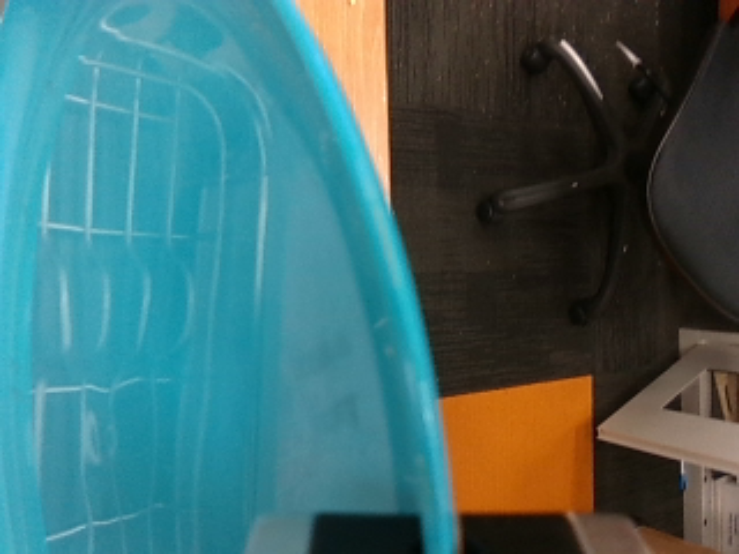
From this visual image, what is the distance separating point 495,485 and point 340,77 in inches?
48.31

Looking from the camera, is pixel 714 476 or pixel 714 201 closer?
pixel 714 201

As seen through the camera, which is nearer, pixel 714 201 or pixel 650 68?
pixel 714 201

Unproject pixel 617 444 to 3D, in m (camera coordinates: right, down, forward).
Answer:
(0.580, 0.414, 1.744)

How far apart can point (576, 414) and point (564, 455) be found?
100mm

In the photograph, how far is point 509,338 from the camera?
5.099 ft

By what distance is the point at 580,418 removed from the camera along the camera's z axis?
167.6 centimetres

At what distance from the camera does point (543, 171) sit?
63.20 inches

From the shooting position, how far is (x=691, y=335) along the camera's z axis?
186.3 cm

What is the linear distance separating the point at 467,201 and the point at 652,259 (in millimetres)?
604

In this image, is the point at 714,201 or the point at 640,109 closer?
the point at 714,201

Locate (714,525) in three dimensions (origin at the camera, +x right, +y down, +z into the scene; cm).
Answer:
(84.9, 63.6, 181.1)

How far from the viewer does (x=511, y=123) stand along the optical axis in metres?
1.55

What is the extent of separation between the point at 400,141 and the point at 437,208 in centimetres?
15.8

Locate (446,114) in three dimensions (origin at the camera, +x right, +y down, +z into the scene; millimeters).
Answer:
(135, -335, 1464)

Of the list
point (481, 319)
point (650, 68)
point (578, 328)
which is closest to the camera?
point (650, 68)

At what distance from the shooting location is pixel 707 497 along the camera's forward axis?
181.9 centimetres

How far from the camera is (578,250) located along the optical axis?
1661 millimetres

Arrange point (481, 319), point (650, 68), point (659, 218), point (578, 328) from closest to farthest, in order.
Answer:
point (659, 218) < point (650, 68) < point (481, 319) < point (578, 328)

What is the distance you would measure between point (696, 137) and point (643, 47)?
69.7 cm

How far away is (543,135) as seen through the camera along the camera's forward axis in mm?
1605

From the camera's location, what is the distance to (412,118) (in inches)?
55.85

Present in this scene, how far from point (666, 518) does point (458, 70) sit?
126.0 cm
